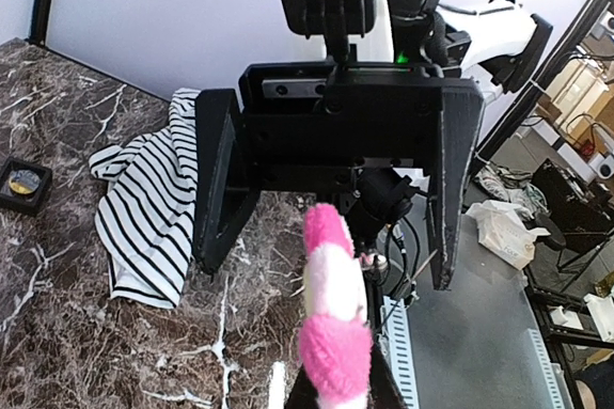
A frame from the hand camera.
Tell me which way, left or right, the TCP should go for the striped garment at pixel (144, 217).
left
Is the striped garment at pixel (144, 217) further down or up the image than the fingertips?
up
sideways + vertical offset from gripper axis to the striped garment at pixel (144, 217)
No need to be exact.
left by 0.23 m, down by 0.14 m
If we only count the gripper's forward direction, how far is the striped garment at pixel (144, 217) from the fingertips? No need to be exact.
0.29 m
